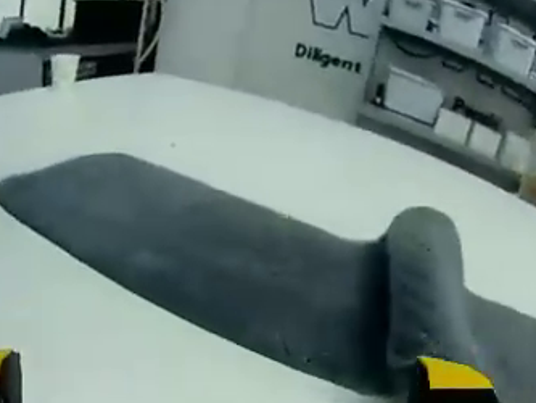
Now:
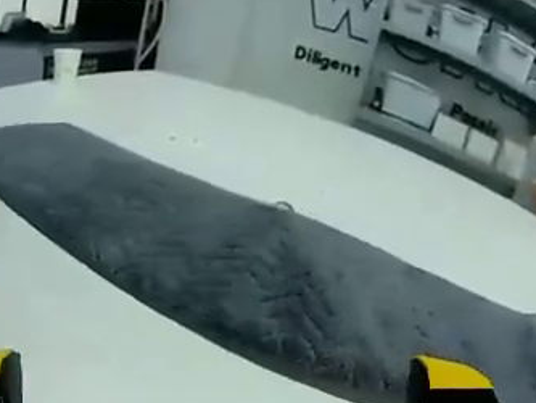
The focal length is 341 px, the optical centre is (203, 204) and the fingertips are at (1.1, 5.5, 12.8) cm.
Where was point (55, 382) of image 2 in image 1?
[58, 384]
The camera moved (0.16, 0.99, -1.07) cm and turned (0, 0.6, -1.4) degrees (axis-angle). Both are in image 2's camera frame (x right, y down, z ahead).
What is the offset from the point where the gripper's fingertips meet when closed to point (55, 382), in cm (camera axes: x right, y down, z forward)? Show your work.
In image 1: (58, 384)
Lens distortion: too large to triangulate
Estimated depth ≈ 15.0 cm
Right of the camera ≈ -7.8 cm
Down from the camera ≈ 9.4 cm
From the fingertips = (right, down, depth) - fingertips = (-7.8, 9.4, 15.0) - (1.1, 5.5, 12.8) = (-8.9, 3.9, 2.2) cm
Between the fingers? no
